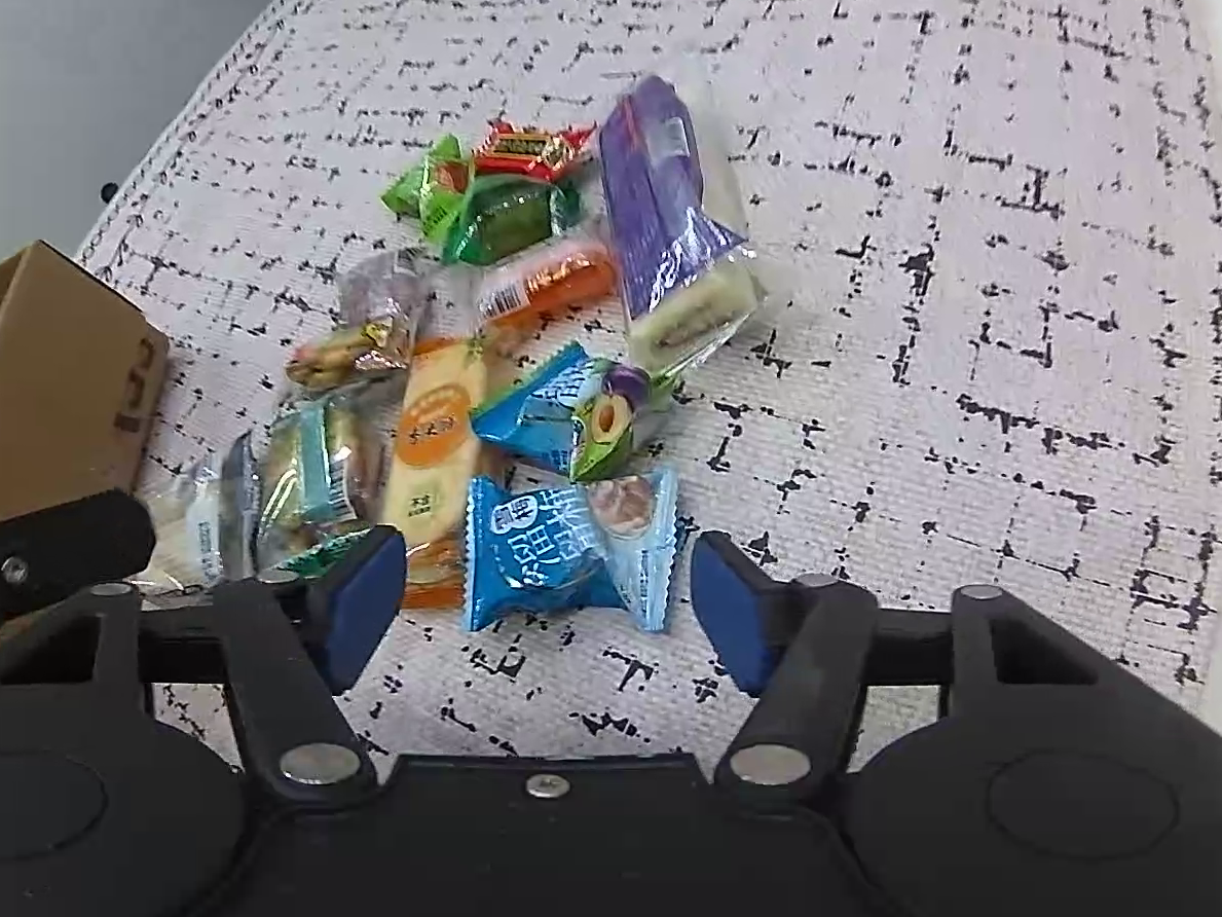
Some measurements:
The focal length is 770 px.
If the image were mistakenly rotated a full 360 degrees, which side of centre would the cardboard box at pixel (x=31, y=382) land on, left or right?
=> left
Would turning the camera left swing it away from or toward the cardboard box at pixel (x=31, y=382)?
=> toward
